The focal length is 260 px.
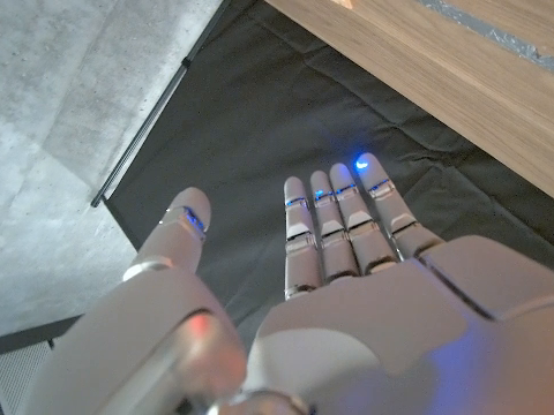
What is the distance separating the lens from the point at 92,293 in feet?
4.31

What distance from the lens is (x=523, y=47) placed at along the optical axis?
23.6 cm

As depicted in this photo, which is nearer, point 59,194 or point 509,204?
point 509,204

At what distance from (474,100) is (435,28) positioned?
0.13 metres

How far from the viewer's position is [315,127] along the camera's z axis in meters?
0.64

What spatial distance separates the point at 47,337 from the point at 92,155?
0.83 m

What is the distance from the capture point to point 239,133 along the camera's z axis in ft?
2.46

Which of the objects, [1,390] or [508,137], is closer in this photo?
[508,137]

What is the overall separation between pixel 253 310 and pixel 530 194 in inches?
26.06

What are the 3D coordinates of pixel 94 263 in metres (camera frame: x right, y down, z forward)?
(-0.779, 0.225, 1.205)

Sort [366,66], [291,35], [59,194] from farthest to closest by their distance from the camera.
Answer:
1. [59,194]
2. [291,35]
3. [366,66]

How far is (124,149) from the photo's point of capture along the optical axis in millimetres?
968

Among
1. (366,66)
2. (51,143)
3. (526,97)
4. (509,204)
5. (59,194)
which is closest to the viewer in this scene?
(526,97)

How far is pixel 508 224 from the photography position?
44.2cm

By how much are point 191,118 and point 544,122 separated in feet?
2.72

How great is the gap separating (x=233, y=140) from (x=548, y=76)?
658mm

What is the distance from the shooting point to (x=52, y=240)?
3.320ft

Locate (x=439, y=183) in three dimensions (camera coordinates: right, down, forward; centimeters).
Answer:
(34.1, -4.6, 50.3)

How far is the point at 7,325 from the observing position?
1117 mm

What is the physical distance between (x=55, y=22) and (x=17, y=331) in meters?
1.13

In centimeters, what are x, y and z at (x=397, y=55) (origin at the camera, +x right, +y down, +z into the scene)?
(20.9, -24.0, 42.6)

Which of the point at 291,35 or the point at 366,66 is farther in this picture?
the point at 291,35

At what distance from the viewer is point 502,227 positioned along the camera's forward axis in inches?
17.58
